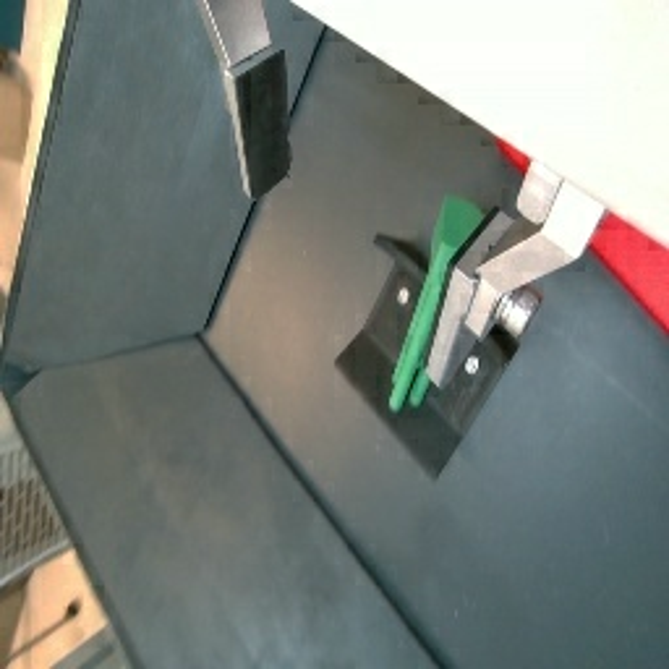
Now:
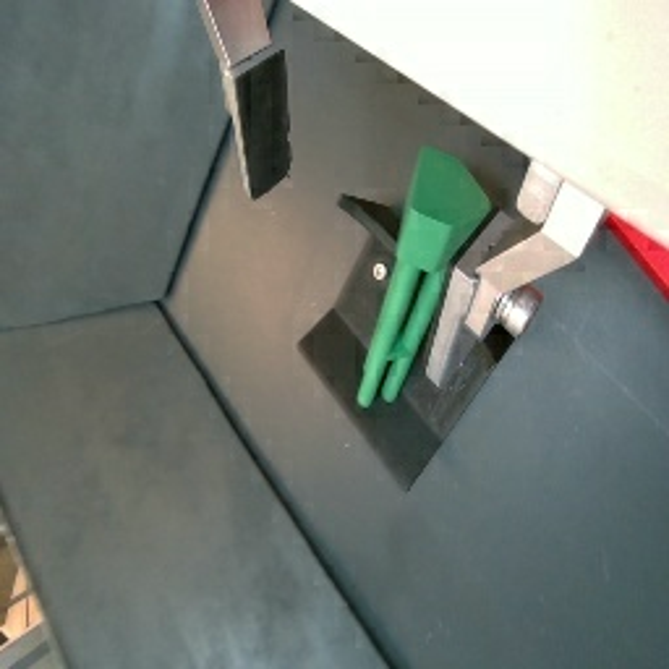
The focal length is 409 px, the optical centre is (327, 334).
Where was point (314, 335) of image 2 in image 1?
[348, 353]
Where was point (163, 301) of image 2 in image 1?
[203, 334]
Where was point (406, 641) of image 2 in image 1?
[436, 621]
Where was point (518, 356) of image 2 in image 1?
[523, 357]
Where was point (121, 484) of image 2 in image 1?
[173, 498]
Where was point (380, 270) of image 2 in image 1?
[404, 294]
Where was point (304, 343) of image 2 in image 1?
[339, 361]
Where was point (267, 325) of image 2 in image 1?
[302, 348]
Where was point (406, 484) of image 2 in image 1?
[433, 476]
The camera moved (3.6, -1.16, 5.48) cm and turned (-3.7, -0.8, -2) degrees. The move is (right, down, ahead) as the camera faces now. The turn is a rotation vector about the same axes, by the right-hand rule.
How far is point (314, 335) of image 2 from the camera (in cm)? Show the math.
In image 1: (348, 353)
Lens distortion: small
Without the rotation = (348, 353) rotated by (3.7, 0.8, 2) degrees = (353, 327)
Disparity in x = 353 - 314 = 39 px
Pixels from centre = 353 - 327 = 26 px
Depth = (focal length * move right - pixels from centre * move ahead) / disparity = (409 * 3.6 - 26 * 5.48) / 39 = (1472.4 - 142.48) / 39 = 1329.92 / 39 = 34.1 cm
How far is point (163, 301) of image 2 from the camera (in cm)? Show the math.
In image 1: (203, 334)
Lens distortion: small, but non-square pixels can throw off triangulation
Depth: about 46.6 cm
